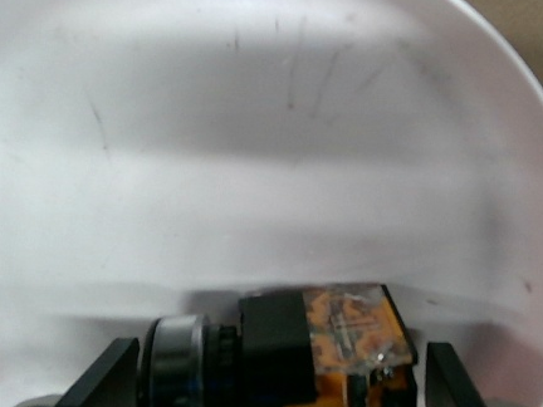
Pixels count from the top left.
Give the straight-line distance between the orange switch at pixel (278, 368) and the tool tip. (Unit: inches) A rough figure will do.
2 in

